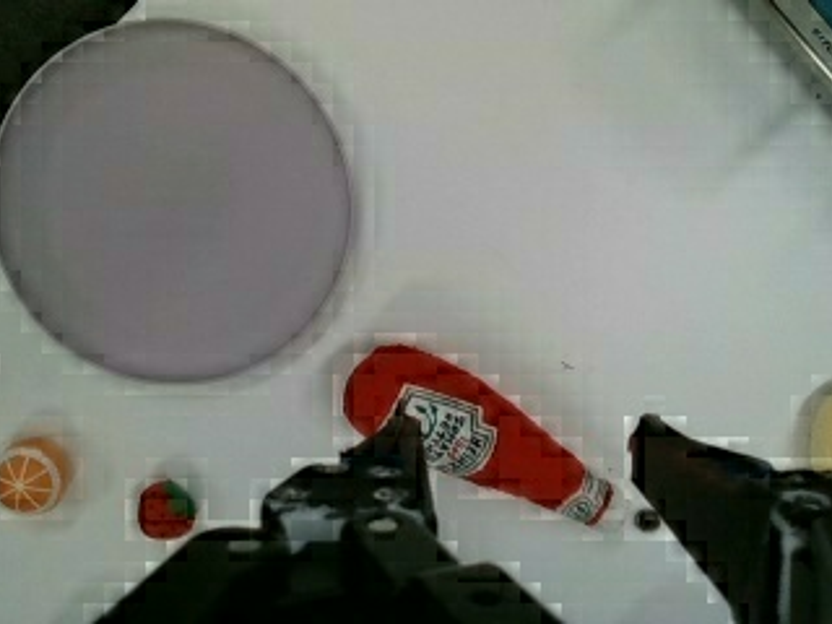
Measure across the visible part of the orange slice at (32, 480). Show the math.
True size ≈ 4.8 cm
Opposite edges: (32, 440), (32, 513)
Apparent size = 513 − 440 = 73 px
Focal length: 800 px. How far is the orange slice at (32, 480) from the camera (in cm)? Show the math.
Depth = focal length × true size ÷ apparent size = 800 × 4.8 ÷ 73 = 52.6 cm
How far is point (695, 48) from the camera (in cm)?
56.2
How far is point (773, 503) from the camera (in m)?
0.125
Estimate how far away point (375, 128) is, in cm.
55.4
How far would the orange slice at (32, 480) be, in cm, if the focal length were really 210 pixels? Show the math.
Depth = focal length × true size ÷ apparent size = 210 × 4.8 ÷ 73 = 13.8 cm
